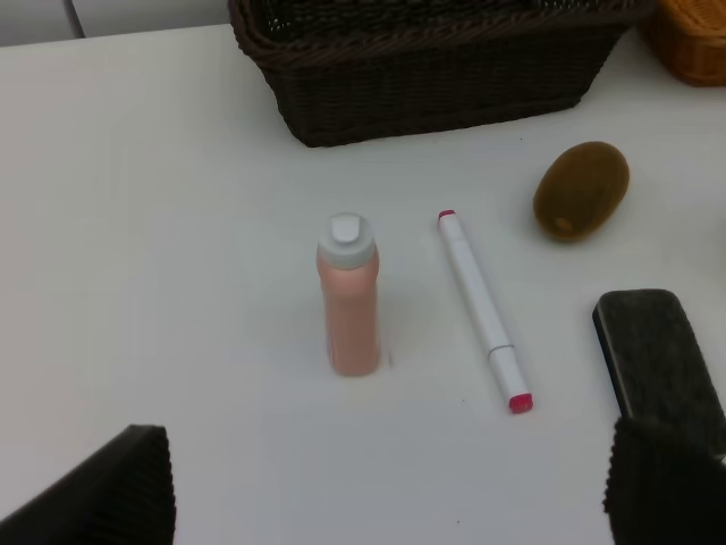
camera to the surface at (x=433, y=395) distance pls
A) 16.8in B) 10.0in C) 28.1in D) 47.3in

A)

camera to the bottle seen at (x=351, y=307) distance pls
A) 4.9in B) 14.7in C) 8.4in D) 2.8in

B)

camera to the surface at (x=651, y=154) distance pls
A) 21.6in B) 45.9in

A)

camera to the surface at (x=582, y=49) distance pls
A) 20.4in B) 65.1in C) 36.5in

A)

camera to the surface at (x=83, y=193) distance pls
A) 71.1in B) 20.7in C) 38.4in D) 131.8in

B)

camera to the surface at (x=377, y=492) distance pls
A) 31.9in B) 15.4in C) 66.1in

B)

